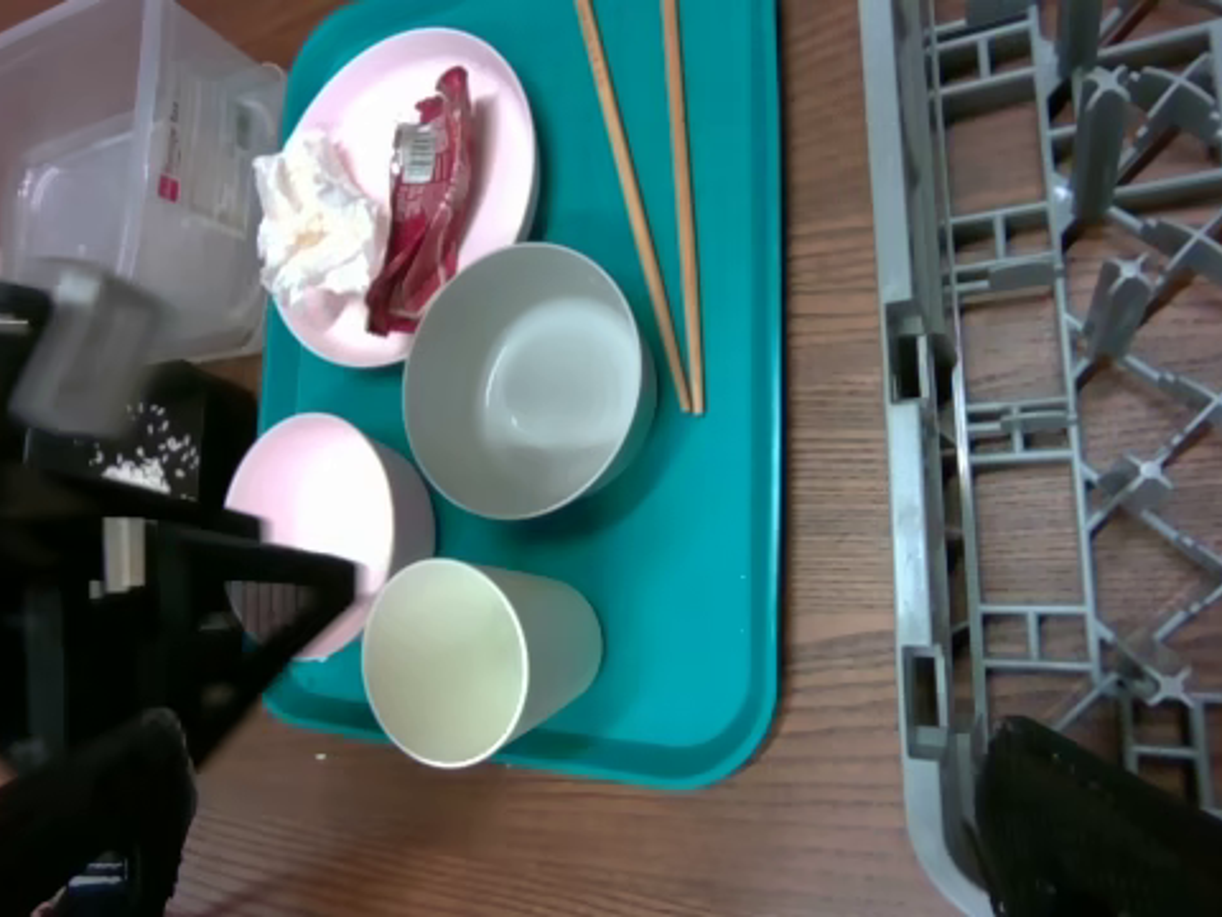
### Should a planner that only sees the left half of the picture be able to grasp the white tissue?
yes

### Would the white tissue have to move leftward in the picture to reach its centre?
no

